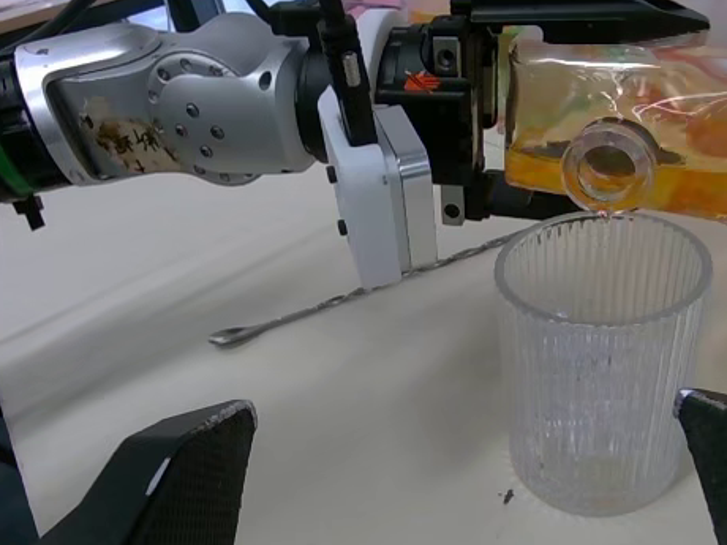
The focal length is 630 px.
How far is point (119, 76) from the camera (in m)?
0.237
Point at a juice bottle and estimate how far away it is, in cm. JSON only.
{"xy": [617, 128], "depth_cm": 19.7}
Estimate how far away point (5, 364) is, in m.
0.367
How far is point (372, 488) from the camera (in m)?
0.259
